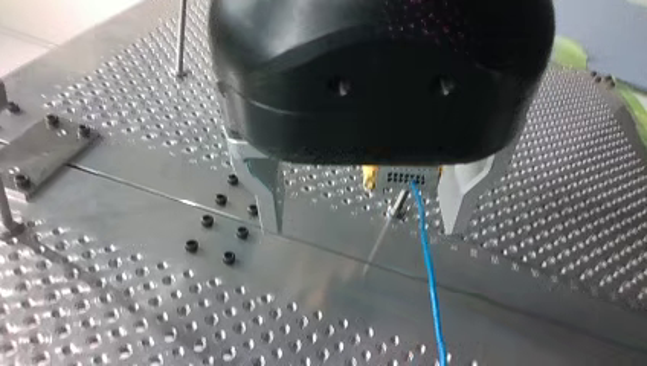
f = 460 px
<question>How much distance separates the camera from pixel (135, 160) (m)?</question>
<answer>approximately 0.420 meters</answer>
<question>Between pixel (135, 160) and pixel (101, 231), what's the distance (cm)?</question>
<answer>approximately 8.9 centimeters</answer>
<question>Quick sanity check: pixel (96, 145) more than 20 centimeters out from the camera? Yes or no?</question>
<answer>yes</answer>
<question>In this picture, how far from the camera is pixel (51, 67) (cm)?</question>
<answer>approximately 49.6 centimeters</answer>
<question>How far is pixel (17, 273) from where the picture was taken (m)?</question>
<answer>approximately 0.311 meters</answer>
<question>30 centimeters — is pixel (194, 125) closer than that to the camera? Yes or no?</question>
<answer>no</answer>
